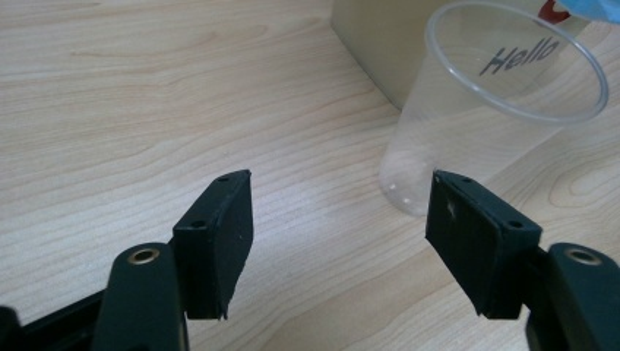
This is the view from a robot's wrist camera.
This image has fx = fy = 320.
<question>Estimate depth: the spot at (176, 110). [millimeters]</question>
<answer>201 mm</answer>
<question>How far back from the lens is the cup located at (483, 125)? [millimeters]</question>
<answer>115 mm</answer>
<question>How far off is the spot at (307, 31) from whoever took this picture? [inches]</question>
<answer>10.5 in</answer>
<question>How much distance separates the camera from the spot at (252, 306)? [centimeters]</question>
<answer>14.6 cm</answer>
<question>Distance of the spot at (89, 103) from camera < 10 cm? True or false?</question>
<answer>false</answer>
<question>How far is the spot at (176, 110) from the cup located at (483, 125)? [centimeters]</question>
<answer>17.3 cm</answer>
